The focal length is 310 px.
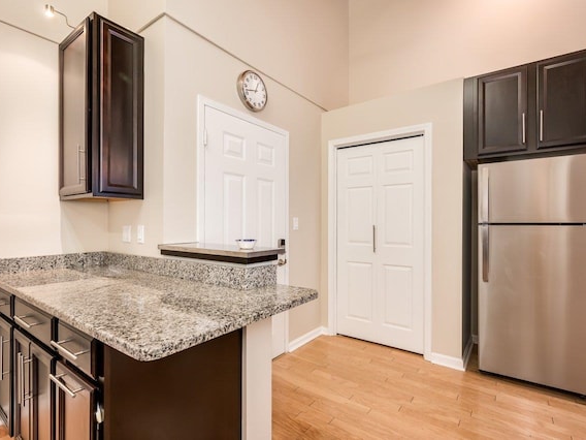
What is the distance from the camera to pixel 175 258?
1866 mm

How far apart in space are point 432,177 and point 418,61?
1648 mm

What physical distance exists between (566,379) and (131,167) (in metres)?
3.33

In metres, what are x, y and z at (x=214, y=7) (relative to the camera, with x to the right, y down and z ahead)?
(-0.57, -1.54, 2.25)

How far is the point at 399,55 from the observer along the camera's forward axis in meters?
3.65

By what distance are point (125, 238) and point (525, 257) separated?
2.97 meters

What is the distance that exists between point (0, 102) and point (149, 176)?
948mm

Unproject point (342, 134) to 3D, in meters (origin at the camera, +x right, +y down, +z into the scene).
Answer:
(0.53, -0.91, 3.31)

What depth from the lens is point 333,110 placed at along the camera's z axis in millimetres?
3576

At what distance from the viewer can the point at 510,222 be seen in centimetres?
236

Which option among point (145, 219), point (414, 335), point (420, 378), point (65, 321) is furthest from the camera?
point (414, 335)

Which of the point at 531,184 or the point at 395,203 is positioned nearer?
the point at 531,184

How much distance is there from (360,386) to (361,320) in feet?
3.09

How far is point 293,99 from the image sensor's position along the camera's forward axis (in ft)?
10.1

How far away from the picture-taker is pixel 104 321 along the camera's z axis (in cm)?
104

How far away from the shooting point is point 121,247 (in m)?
2.29

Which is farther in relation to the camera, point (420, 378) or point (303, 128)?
point (303, 128)

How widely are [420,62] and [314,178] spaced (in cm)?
183

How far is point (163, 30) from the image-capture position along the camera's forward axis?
1972 mm

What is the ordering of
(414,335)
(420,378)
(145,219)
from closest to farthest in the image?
(145,219), (420,378), (414,335)

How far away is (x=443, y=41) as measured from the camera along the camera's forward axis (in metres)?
3.37

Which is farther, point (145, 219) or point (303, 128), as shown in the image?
point (303, 128)

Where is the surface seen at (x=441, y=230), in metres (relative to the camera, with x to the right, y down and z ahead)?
(1.30, 0.10, 2.70)
